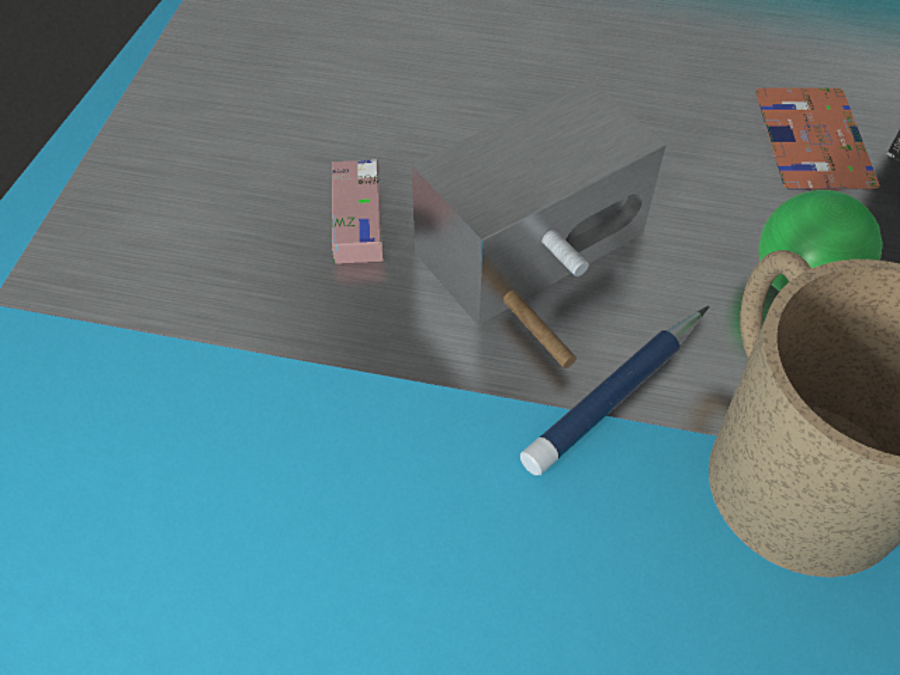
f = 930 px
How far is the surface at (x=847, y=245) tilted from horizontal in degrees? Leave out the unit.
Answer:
39
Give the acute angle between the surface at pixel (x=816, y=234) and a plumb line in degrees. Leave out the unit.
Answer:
54
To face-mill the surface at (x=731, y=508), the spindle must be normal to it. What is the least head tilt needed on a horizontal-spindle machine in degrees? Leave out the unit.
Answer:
2
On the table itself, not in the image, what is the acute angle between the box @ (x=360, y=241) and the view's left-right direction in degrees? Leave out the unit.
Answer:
86
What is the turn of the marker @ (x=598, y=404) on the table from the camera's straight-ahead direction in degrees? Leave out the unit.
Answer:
46
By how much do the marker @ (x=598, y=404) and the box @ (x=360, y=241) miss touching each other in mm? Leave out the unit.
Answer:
132
